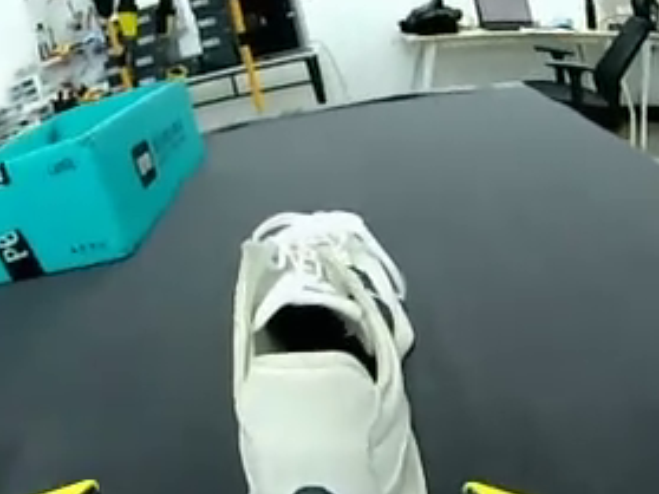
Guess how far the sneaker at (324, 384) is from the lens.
about 172 mm
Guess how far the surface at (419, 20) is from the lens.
about 2604 mm
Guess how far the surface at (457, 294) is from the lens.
about 384 mm
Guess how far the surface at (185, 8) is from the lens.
about 2770 mm
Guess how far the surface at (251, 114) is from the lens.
about 3349 mm
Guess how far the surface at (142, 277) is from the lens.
about 502 mm
